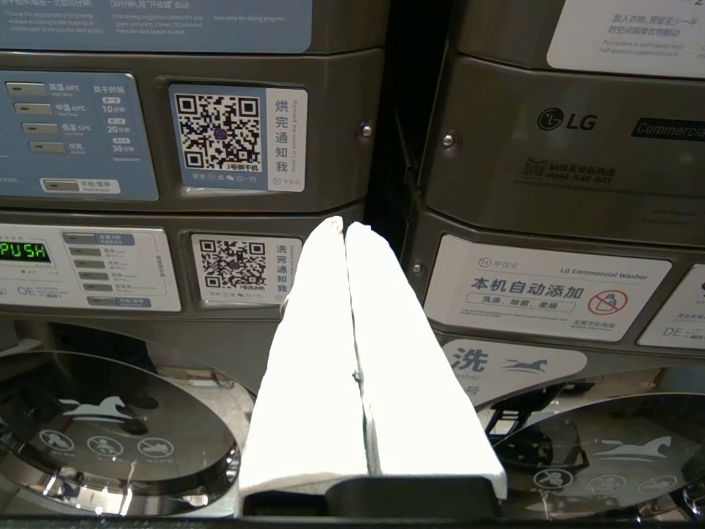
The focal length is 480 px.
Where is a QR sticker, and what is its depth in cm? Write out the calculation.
Position in the image: (219, 118)
Endpoints: (179, 133), (261, 133)
Apparent size = 261 − 179 = 82 px
Real size ≈ 6.1 cm
Distance = focal length × real size ÷ apparent size = 480 × 6.1 ÷ 82 = 35.7 cm
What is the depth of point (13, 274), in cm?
46.0
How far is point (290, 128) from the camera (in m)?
0.359
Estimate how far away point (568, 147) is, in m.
0.346
